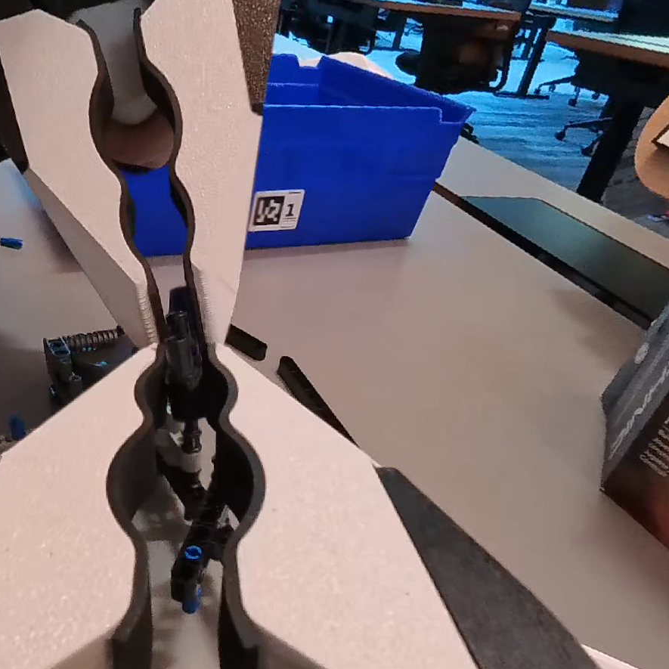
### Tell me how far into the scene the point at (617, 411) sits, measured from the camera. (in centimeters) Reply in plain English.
The estimated depth of the point at (617, 411) from the camera is 35.1 cm.

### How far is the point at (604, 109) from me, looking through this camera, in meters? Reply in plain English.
Relative to the camera, the point at (604, 109) sits at a depth of 5.552 m.

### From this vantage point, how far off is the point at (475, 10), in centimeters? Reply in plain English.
The point at (475, 10) has a depth from the camera of 341.5 cm.

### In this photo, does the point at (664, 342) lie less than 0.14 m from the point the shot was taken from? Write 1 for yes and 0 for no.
0

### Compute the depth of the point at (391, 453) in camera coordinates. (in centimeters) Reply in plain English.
The z-distance from the camera to the point at (391, 453) is 29.6 cm.

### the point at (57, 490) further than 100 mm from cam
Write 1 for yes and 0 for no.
0

